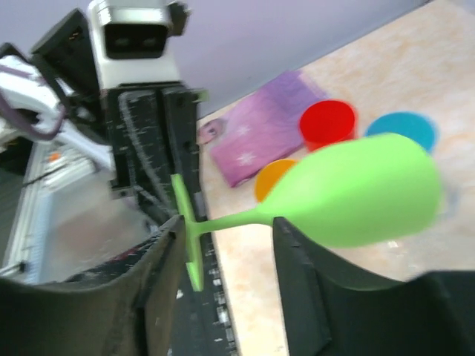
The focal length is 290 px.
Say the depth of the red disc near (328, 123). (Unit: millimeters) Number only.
462
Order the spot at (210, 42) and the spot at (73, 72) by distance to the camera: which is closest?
spot at (73, 72)
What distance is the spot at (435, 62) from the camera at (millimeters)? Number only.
599
